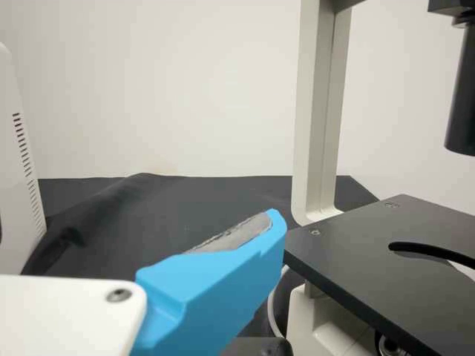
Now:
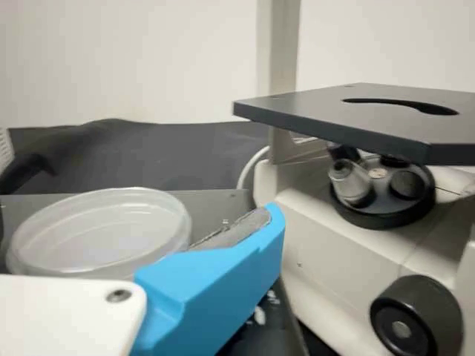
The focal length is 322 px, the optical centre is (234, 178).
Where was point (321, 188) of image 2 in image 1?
[363, 329]
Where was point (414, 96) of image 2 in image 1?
[464, 241]
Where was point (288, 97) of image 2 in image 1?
[329, 233]
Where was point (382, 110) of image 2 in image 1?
[437, 282]
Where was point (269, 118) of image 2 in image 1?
[313, 276]
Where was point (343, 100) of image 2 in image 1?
[389, 246]
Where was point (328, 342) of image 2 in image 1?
out of view
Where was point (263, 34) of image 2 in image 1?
[302, 160]
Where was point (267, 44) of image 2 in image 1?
[307, 171]
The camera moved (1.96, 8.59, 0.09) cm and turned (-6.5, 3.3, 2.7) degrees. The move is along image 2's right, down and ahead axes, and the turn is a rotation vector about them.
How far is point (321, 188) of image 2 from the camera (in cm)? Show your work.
Match in image 1: (363, 329)
Lens distortion: small
With the camera's turn undone = (363, 329) rotated by (6.5, -3.3, -2.7) degrees = (343, 279)
Shift in y = 279 − 188 = 91 px
Pixels from centre = 279 − 178 = 101 px
Depth = (focal length × move down − pixels from centre × move ahead) ÷ shift = (322 × 8.59 − 101 × 0.09) ÷ 91 = (2765.98 − 9.09) ÷ 91 = 2756.89 ÷ 91 = 30.3 cm
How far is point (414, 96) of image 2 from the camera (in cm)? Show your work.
Match in image 1: (464, 241)
Lens distortion: small
With the camera's turn undone = (464, 241) rotated by (6.5, -3.3, -2.7) degrees = (436, 192)
Shift in y = 192 − 96 = 96 px
Pixels from centre = 192 − 178 = 14 px
Depth = (focal length × move down − pixels from centre × move ahead) ÷ shift = (322 × 8.59 − 14 × 0.09) ÷ 96 = (2765.98 − 1.26) ÷ 96 = 2764.72 ÷ 96 = 28.8 cm
